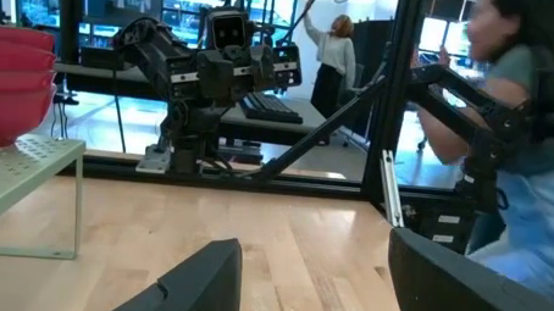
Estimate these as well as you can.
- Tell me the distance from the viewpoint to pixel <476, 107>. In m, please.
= 0.774
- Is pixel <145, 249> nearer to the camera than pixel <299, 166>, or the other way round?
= pixel <145, 249>
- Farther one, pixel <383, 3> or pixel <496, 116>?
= pixel <383, 3>
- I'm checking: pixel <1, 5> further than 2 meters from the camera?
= Yes.
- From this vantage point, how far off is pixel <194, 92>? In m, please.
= 0.558
